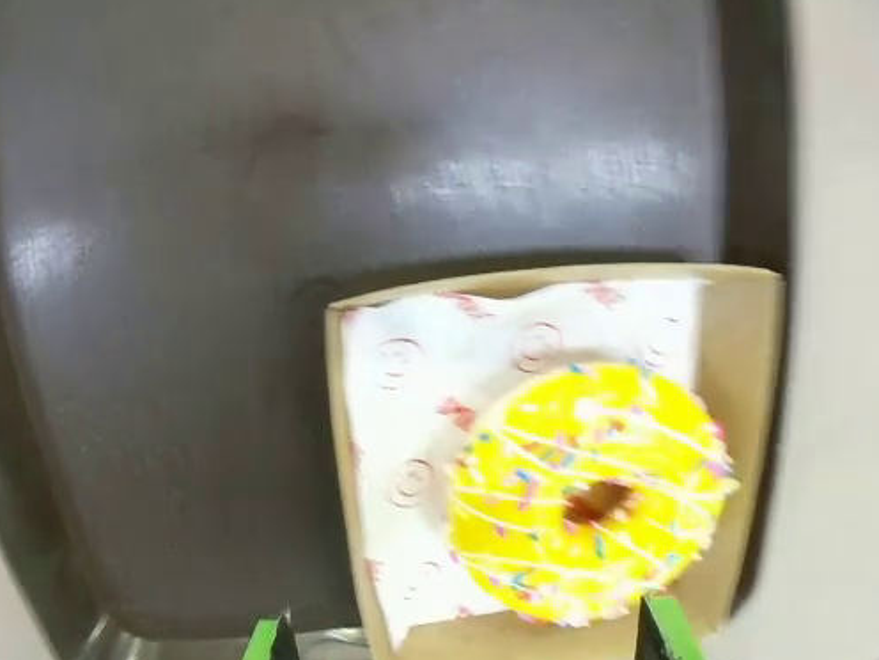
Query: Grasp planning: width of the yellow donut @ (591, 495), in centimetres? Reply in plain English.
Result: Side to side, the width of the yellow donut @ (591, 495) is about 9 centimetres.
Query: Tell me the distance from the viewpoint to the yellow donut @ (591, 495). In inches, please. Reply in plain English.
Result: From the lens, the yellow donut @ (591, 495) is about 8 inches away.
